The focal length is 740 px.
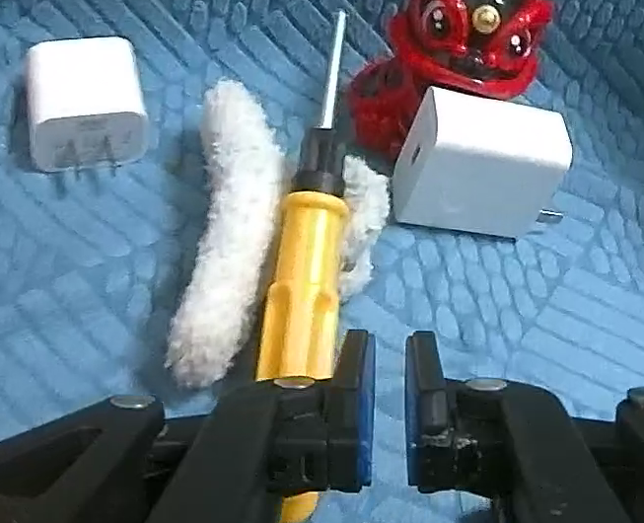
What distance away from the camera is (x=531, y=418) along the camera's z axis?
9.5cm

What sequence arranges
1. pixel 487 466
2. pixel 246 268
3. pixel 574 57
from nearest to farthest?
pixel 487 466
pixel 246 268
pixel 574 57

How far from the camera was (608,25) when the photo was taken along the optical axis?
32.3cm

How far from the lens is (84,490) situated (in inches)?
3.02

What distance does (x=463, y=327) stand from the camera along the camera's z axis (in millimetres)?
257

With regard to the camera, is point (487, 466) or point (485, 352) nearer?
point (487, 466)

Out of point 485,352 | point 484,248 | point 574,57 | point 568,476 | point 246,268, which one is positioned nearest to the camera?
point 568,476

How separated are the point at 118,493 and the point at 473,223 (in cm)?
21.2

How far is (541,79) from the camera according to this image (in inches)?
13.63

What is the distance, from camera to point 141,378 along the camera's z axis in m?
0.218

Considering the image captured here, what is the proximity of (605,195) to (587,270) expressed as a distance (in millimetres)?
45

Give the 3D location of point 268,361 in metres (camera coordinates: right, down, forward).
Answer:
(-0.014, 0.027, 0.196)

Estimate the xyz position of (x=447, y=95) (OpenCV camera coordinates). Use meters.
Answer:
(0.043, -0.057, 0.250)

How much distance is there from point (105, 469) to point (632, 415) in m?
0.068

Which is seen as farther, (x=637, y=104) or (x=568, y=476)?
(x=637, y=104)

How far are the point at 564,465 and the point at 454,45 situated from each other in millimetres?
197

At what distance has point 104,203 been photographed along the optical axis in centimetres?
25.5

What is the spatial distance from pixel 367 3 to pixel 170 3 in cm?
8.5

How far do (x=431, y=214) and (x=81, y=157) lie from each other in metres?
0.130

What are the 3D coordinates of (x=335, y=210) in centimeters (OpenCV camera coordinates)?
(0.4, -1.5, 21.4)

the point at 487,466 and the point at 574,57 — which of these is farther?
the point at 574,57

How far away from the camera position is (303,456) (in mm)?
104

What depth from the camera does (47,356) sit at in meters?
0.215
